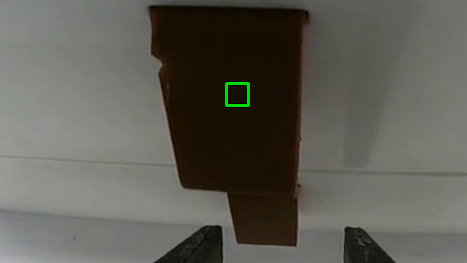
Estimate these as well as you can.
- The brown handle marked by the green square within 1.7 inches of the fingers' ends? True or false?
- false
